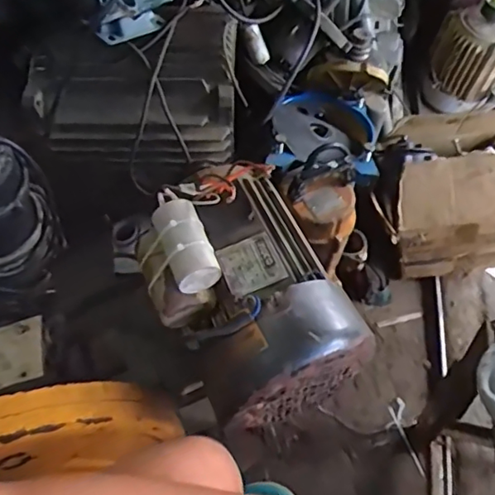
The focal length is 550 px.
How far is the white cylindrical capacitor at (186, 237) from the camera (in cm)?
61.1
